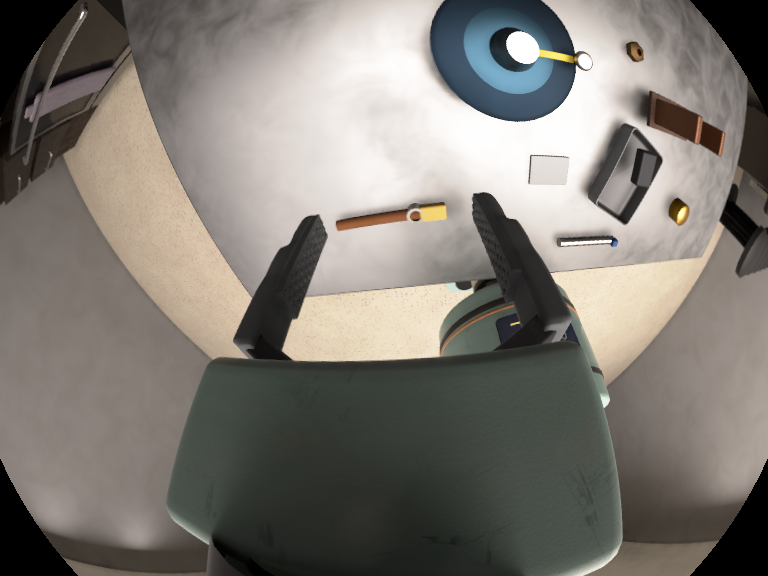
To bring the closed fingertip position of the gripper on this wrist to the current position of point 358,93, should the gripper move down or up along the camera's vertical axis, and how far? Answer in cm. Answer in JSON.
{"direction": "up", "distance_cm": 17.8}

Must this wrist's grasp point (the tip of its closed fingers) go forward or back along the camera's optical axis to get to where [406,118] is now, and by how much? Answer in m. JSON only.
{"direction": "forward", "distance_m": 0.115}

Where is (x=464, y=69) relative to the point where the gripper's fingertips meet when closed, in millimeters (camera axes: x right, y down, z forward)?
(69, -165, 36)

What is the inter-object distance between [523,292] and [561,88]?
0.856 ft

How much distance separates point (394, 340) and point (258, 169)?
186.0 cm

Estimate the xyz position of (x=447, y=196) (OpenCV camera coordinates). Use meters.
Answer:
(0.084, -0.121, 0.313)

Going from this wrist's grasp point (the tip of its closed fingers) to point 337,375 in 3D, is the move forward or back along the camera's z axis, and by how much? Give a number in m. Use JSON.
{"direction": "back", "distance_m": 0.086}

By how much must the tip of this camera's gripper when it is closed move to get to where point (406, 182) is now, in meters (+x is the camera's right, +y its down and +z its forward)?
(0.022, -0.096, 0.174)

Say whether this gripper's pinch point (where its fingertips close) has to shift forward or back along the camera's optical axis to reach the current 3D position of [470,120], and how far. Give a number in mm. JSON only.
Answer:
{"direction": "forward", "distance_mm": 108}

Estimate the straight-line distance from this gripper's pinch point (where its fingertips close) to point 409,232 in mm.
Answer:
234

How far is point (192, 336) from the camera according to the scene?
236.7cm

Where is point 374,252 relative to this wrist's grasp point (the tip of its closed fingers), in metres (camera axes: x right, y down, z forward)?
(-0.021, -0.016, 0.258)

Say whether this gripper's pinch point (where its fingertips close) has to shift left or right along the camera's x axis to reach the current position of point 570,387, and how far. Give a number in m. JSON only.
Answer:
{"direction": "right", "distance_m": 0.025}

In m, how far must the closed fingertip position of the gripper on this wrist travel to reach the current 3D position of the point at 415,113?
0.195

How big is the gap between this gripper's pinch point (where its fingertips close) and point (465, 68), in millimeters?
183

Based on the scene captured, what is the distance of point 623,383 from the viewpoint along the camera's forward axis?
2.640 m

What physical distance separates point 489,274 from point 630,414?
4703 millimetres

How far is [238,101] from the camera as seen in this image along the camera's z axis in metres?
0.219

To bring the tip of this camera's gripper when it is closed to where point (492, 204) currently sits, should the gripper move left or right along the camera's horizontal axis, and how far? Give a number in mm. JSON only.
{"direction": "right", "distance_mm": 43}

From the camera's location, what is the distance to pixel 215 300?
5.999ft
